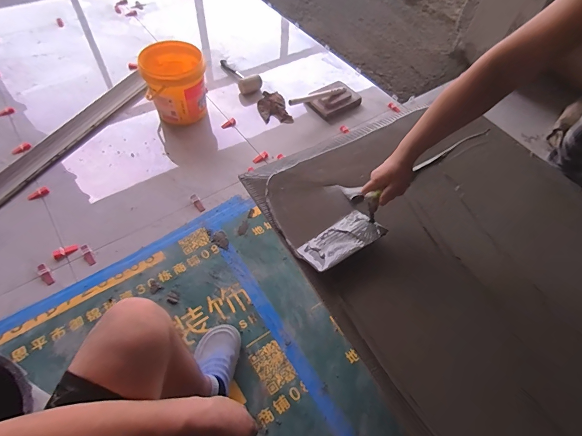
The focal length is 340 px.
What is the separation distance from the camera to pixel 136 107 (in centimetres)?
148.2

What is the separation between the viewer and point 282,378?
0.888m

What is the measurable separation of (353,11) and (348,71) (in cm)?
66.5

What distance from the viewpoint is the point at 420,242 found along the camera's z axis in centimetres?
71.9

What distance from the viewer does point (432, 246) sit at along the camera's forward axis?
0.719 metres

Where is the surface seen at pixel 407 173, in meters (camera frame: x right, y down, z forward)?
(0.240, -0.092, 0.696)

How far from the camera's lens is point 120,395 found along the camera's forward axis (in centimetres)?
41.7

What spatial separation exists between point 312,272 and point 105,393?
15.17 inches

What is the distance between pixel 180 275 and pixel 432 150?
0.812m

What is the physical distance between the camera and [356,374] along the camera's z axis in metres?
0.894

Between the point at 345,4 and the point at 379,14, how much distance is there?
22.9 cm

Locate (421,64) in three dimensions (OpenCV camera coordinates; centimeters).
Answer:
(67.5, -79.3, 174.3)

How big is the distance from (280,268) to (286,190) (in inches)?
13.79

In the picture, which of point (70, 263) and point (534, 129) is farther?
point (534, 129)

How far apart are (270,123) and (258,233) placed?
0.575m

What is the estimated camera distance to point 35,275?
99.4cm

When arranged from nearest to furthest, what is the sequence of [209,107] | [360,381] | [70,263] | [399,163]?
[399,163], [360,381], [70,263], [209,107]

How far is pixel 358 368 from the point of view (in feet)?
2.965

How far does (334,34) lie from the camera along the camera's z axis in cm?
195.4

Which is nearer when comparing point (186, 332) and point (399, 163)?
point (399, 163)

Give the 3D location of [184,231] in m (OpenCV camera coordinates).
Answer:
(-0.355, 0.044, 1.123)

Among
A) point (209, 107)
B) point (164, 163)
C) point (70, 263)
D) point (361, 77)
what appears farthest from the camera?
point (361, 77)

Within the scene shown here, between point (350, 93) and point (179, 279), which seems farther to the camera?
point (350, 93)
